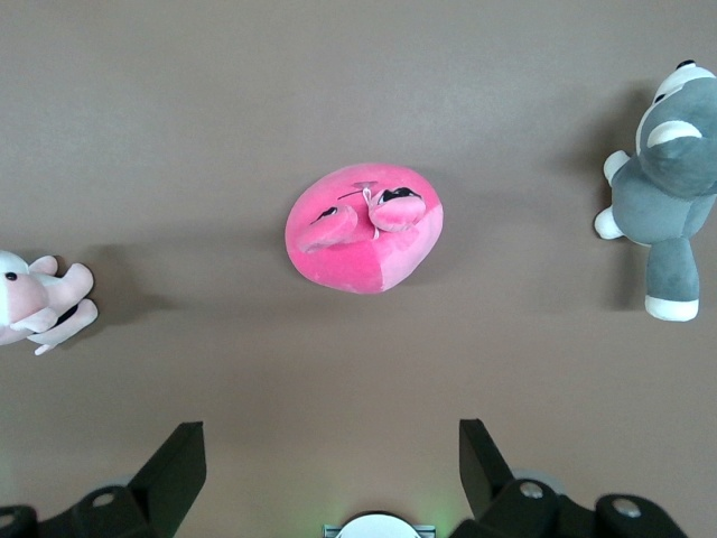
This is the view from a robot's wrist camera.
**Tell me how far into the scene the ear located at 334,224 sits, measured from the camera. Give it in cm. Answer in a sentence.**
From the viewpoint of this photo, the ear located at 334,224 is 40.4 centimeters away.

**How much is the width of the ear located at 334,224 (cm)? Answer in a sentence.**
Width-wise, the ear located at 334,224 comes in at 3.0 centimeters.

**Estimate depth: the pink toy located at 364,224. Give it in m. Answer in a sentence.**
The distance from the camera to the pink toy located at 364,224 is 0.434 meters.

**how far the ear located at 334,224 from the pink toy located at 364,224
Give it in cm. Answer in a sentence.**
distance from the ear located at 334,224 to the pink toy located at 364,224 is roughly 4.2 centimeters

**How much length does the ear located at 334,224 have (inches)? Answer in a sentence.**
The longest side of the ear located at 334,224 is approximately 2.5 inches.

